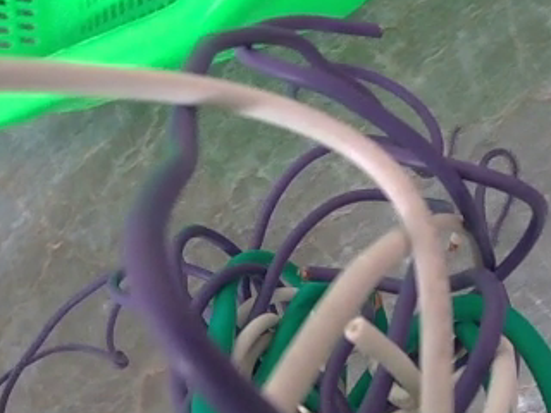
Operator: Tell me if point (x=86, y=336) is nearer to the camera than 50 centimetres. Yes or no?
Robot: Yes
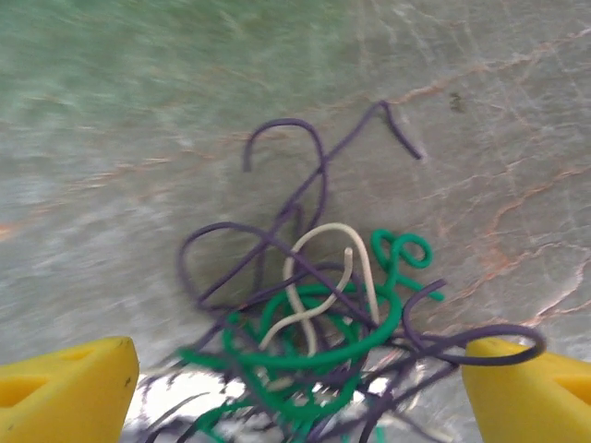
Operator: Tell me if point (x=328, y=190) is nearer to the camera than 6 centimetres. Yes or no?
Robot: No
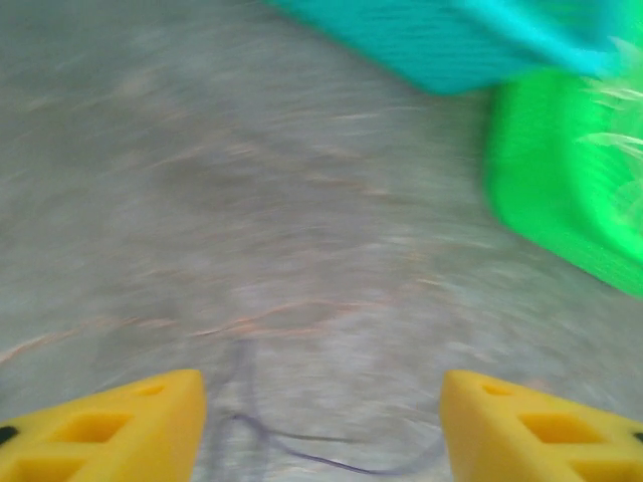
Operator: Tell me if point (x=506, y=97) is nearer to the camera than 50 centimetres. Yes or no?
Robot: Yes
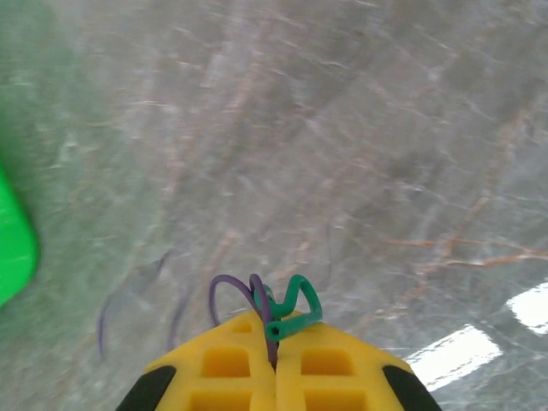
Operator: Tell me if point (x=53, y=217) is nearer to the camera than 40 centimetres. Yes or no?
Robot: Yes
